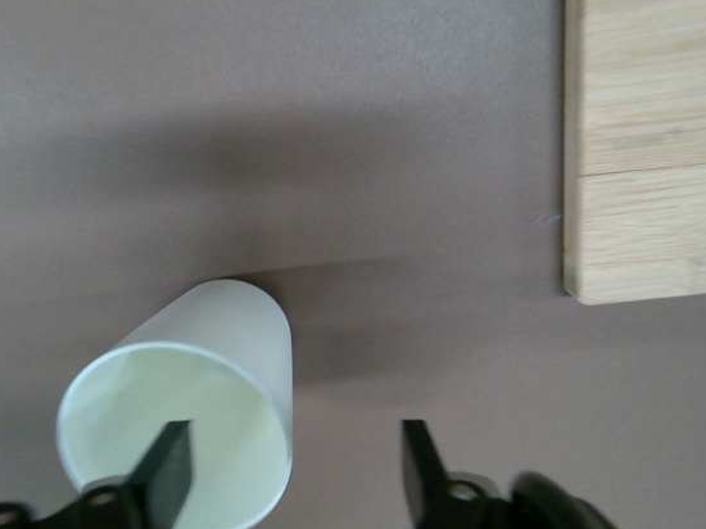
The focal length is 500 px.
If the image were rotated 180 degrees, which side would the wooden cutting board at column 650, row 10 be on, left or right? Left.
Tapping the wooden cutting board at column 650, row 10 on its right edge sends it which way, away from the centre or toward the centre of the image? Toward the centre.
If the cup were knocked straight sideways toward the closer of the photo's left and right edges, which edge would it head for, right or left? Left.
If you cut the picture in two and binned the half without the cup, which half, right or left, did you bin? Right.
